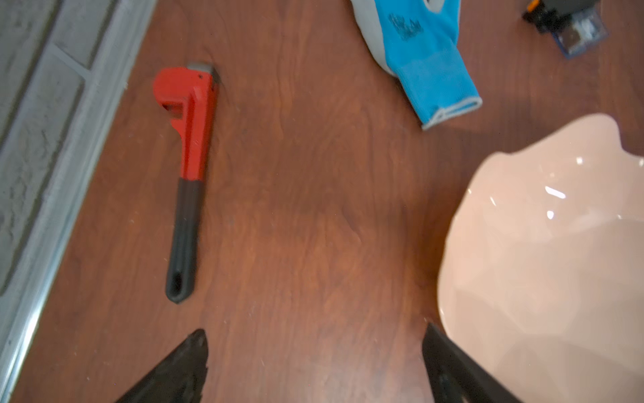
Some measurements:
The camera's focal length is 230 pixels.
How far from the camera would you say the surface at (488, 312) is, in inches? I'd say 8.1 inches.
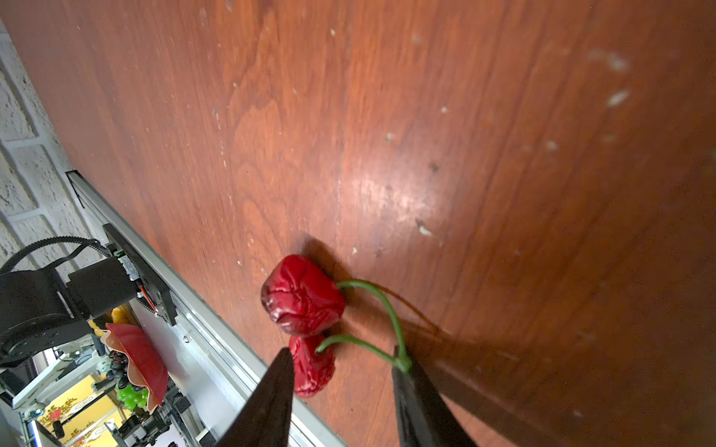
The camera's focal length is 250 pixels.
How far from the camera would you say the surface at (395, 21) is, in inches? I'd say 2.2 inches.
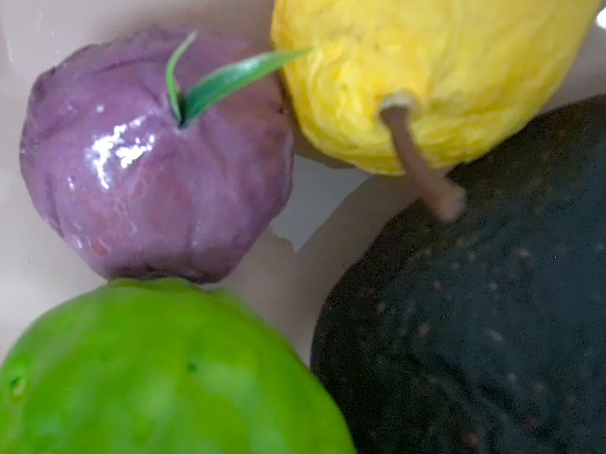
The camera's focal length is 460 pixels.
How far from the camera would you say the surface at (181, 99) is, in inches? I'd say 3.1 inches.
